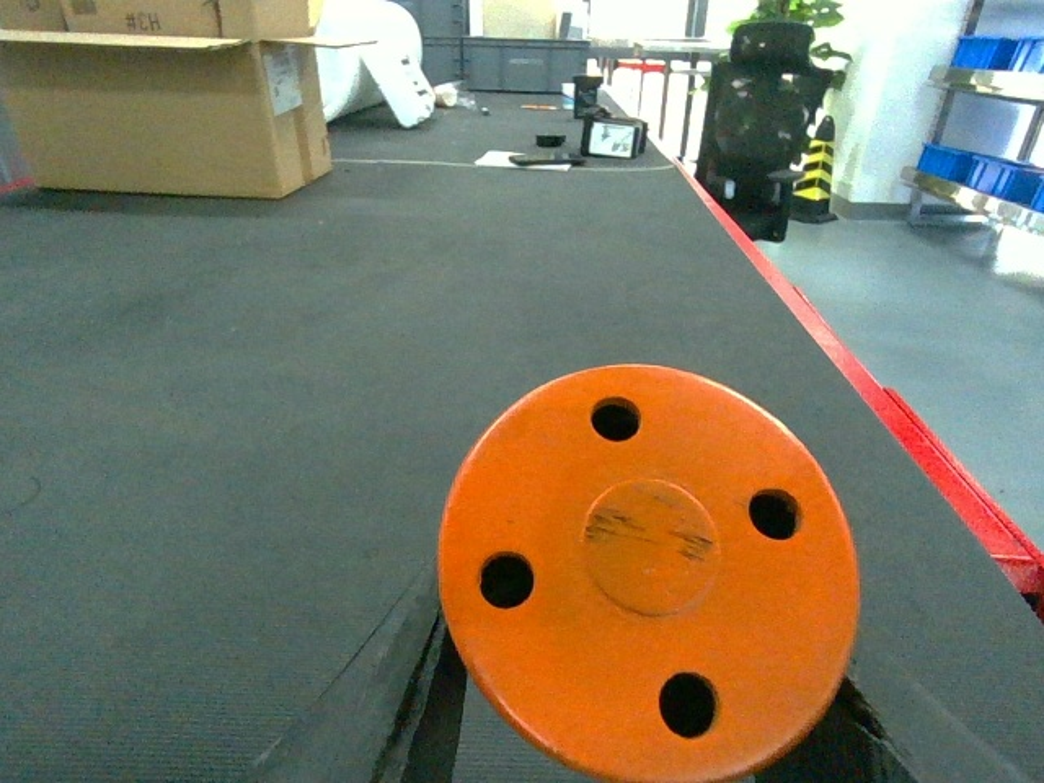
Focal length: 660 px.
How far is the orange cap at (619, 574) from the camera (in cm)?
6.9
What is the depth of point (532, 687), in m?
0.066
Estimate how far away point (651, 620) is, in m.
0.067
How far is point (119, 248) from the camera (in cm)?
90.1
